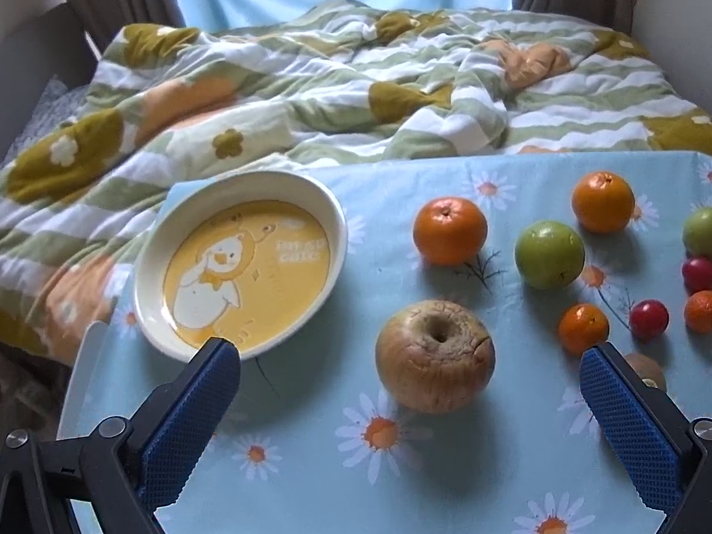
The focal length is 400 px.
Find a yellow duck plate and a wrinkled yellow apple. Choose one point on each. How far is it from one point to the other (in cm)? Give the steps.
Yellow duck plate: pixel (240, 264), depth ~ 33.0 cm
Wrinkled yellow apple: pixel (435, 355), depth ~ 21.2 cm
Offset across the image ~ 16.7 cm
Depth offset = 33.0 - 21.2 = 11.8 cm
Total distance = sqrt(offset across the image**2 + depth offset**2) = sqrt(16.7**2 + 11.8**2) = 20.4 cm
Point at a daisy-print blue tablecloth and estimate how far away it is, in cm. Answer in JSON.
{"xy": [448, 514], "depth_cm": 20.0}
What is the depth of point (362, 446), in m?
0.234
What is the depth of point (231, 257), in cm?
33.5
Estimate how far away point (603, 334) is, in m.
0.249
